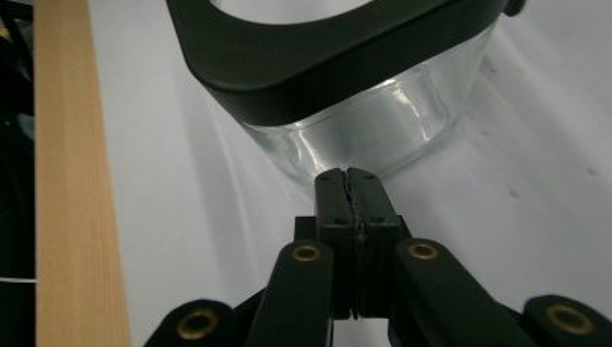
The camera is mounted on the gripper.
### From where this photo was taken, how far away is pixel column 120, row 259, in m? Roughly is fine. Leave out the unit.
0.17

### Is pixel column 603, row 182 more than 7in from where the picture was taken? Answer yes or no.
no

